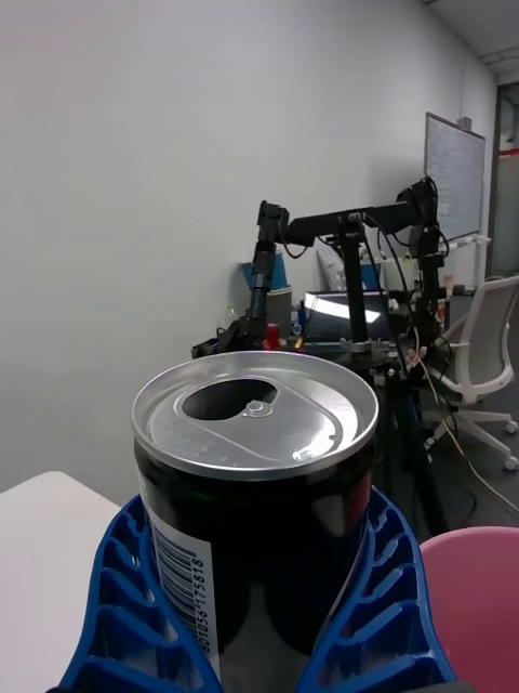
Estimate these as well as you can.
In terms of distance to the camera, which is greater: pixel [177, 199] or pixel [503, 429]? Answer: pixel [503, 429]
How far does pixel [437, 136] lie from the point of view of this shot? (in m) Answer: 3.02
Please compute the straight-line distance between pixel [462, 440] and pixel [437, 423]. (in m) Answer: 0.16
Say which is nearer to the lens: pixel [106, 273] or pixel [316, 104]. Answer: pixel [106, 273]
What's the distance from my viewpoint to pixel [437, 423]? (in m) Answer: 2.40
In this picture, how far from the camera is pixel [462, 440]? (in m) Answer: 2.38
Not the pixel distance, the real one: how far is pixel [503, 429] from pixel [316, 104]? (in m) Answer: 2.14
